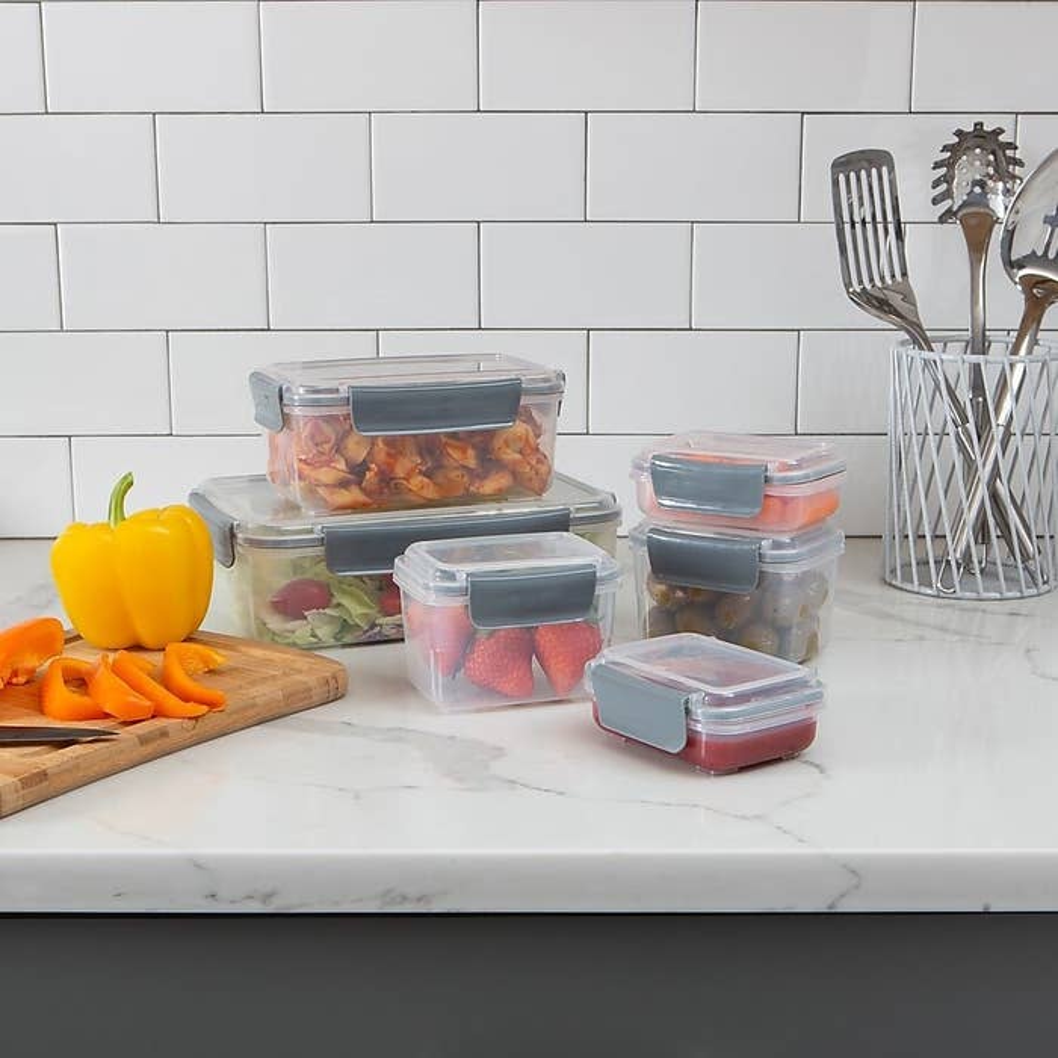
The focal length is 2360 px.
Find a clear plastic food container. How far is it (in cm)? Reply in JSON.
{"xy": [354, 553], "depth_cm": 143.8}
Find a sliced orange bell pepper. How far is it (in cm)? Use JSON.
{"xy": [153, 688], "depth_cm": 130.5}
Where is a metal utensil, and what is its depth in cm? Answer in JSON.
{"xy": [897, 292], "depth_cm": 161.1}
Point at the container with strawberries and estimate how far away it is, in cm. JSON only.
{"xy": [505, 617], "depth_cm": 133.5}
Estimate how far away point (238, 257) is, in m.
1.703
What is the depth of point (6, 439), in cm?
173.0
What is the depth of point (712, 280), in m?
1.716
